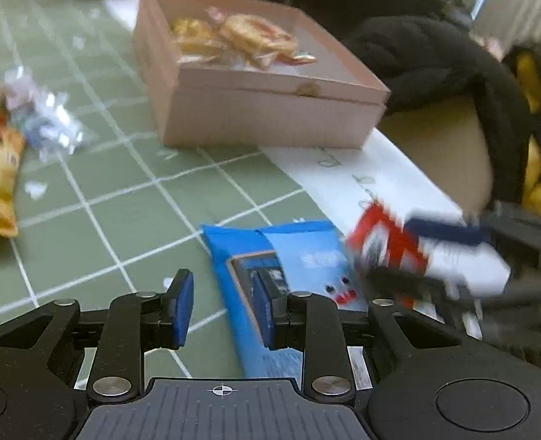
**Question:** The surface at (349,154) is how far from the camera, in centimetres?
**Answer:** 34.5 cm

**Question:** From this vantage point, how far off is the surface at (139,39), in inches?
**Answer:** 12.7 in

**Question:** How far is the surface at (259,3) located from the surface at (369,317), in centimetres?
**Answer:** 41.0 cm

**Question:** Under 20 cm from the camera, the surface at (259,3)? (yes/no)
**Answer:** No

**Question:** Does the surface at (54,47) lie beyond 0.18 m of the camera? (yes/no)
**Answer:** Yes

